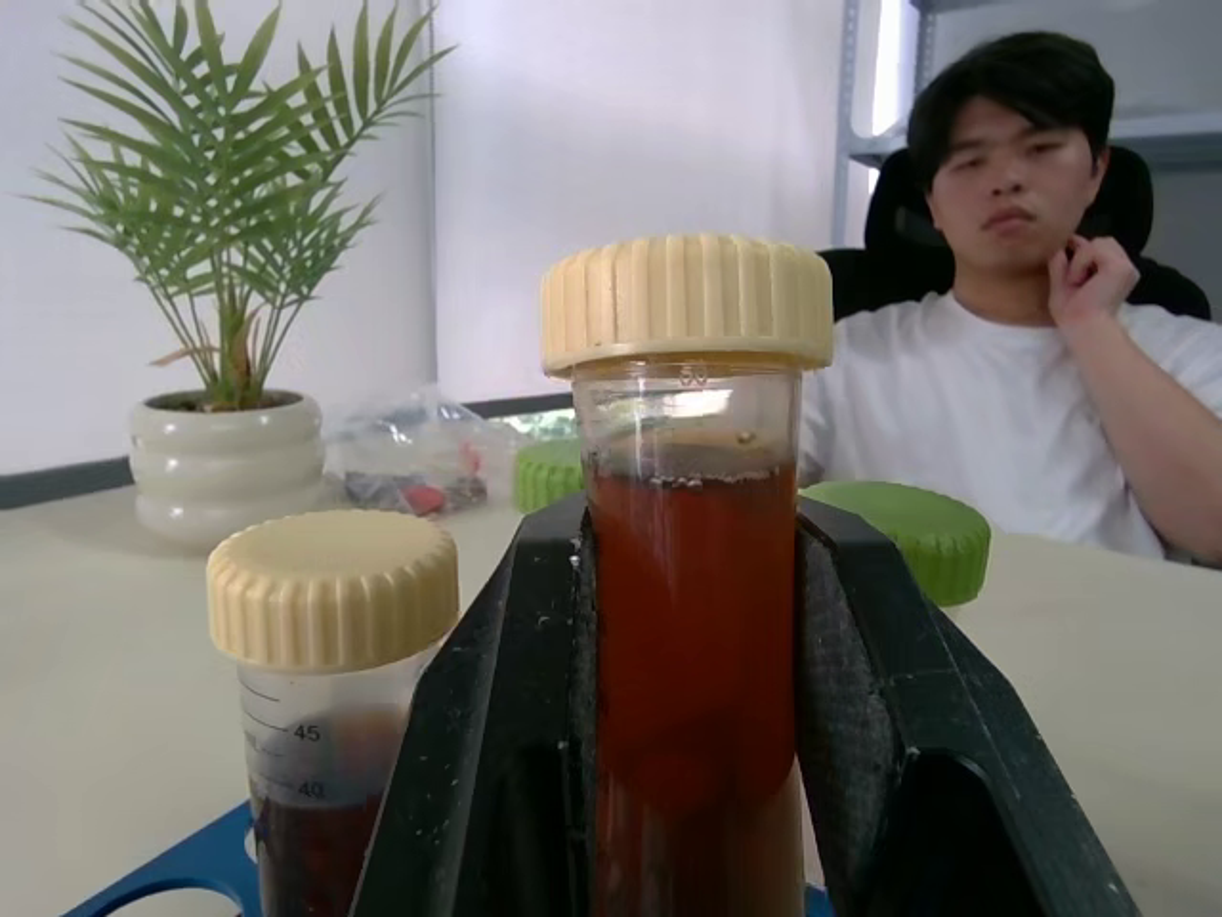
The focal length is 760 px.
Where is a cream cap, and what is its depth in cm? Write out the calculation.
Pixel: (340, 591)
Edge pixels: (209, 591), (457, 591)
Apparent span = 457 - 209 = 248 px
True span ≈ 3.3 cm
Depth = focal length · true span / apparent span = 760 · 3.3 / 248 = 10.1 cm
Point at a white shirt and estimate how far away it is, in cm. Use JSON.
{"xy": [951, 402], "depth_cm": 82.0}
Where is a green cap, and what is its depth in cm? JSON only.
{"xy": [936, 530], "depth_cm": 12.5}
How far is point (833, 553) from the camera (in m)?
0.074
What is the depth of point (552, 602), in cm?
6.7
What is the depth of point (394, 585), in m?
0.100
